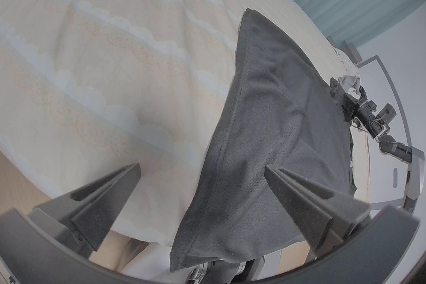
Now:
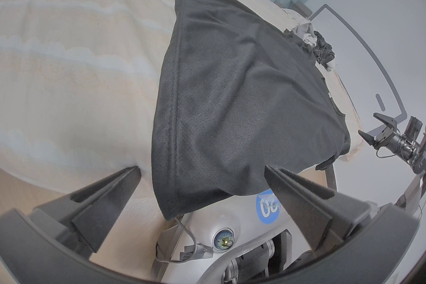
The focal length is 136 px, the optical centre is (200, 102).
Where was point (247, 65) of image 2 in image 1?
[287, 149]
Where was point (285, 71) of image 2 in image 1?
[319, 145]
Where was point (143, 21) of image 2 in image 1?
[199, 74]
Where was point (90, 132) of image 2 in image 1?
[127, 205]
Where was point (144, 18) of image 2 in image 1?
[200, 68]
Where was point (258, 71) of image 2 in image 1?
[294, 154]
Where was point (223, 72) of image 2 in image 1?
[262, 160]
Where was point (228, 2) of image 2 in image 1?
[288, 47]
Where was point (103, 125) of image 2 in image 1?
[139, 203]
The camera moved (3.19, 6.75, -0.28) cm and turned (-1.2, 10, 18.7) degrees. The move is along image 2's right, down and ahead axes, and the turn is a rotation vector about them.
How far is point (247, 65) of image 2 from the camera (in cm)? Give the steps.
In image 1: (287, 149)
Lens distortion: too large to triangulate
Estimated depth ≈ 16.1 cm
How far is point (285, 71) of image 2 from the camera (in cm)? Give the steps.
In image 1: (319, 145)
Lens distortion: too large to triangulate
Estimated depth ≈ 23.6 cm
